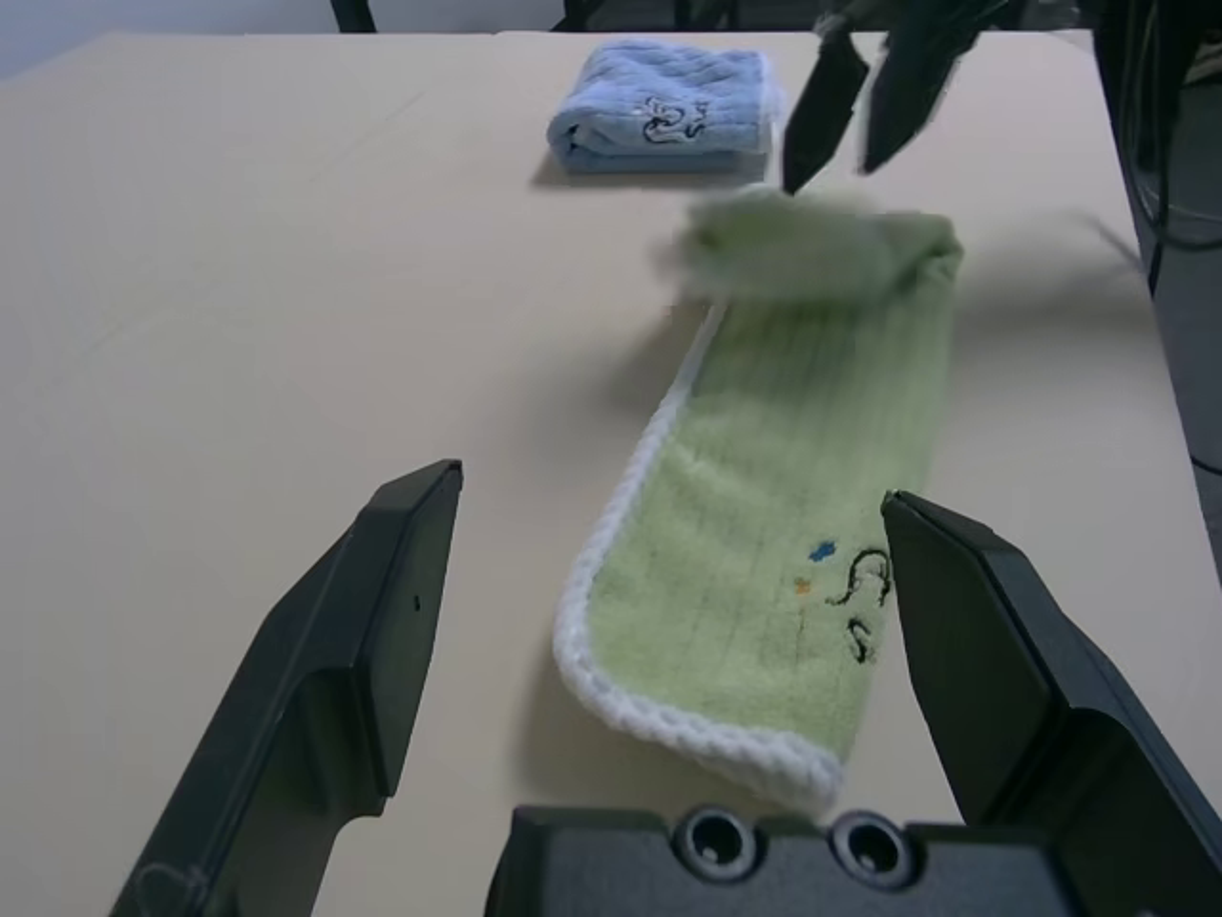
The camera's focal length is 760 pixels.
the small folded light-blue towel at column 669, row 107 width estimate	13.0 cm
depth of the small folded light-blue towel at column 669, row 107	46.1 cm
